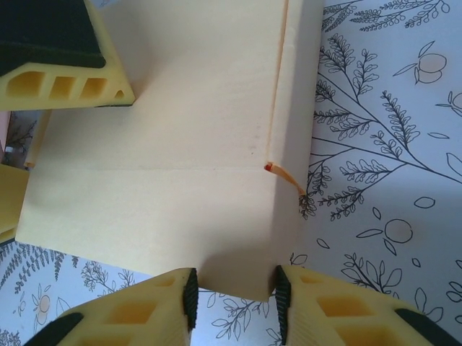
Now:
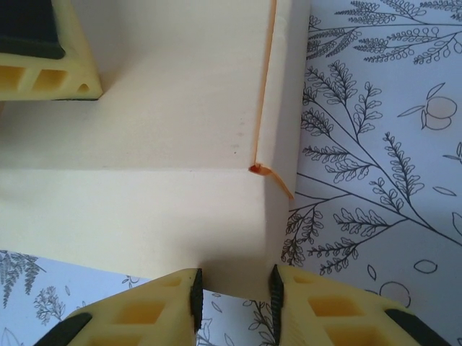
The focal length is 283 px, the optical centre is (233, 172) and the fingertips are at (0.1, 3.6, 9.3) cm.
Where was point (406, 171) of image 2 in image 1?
[402, 122]
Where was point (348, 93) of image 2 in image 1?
[347, 61]
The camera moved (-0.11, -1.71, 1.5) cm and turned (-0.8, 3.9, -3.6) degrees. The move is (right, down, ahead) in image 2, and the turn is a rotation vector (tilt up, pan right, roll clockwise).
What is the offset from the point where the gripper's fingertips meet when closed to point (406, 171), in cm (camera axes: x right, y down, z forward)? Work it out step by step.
In image 1: (402, 122)
Lens distortion: small
Without the rotation = (402, 122) rotated by (0.8, -3.9, 3.6) degrees = (380, 130)
Parallax in y = 130 - 171 = -41 px
Pixels from centre = 130 - 172 = -42 px
Depth = (focal length * move down - pixels from centre * move ahead) / parallax = (283 * (-1.71) - (-42) * 1.5) / (-41) = (-483.93 - (-63)) / (-41) = -420.93 / (-41) = 10.3 cm
Right of the camera = (x - centre x) * depth / focal length = (406 - 233) * 10.3 / 283 = 6.3 cm
Down from the camera = (y - centre y) * depth / focal length = (171 - 172) * 10.3 / 283 = 0.0 cm
Offset = (right, down, depth) - fingertips = (6.3, 0.0, 10.3) - (0.1, 3.6, 9.3) = (6.2, -3.6, 1.0) cm
Would the fingertips close on that exact spot? no
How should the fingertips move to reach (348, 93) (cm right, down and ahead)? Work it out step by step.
In image 1: (347, 61)
Lens distortion: small
Without the rotation = (347, 61) rotated by (0.8, -3.9, 3.6) degrees = (332, 66)
Parallax in y = 66 - 93 = -27 px
Pixels from centre = 66 - 172 = -106 px
Depth = (focal length * move down - pixels from centre * move ahead) / parallax = (283 * (-1.71) - (-106) * 1.5) / (-27) = (-483.93 - (-159)) / (-27) = -324.93 / (-27) = 12.0 cm
Right of the camera = (x - centre x) * depth / focal length = (348 - 233) * 12.0 / 283 = 4.9 cm
Down from the camera = (y - centre y) * depth / focal length = (93 - 172) * 12.0 / 283 = -3.3 cm
Offset = (right, down, depth) - fingertips = (4.9, -3.3, 12.0) - (0.1, 3.6, 9.3) = (4.8, -6.9, 2.7) cm
Would the fingertips close on that exact spot? no
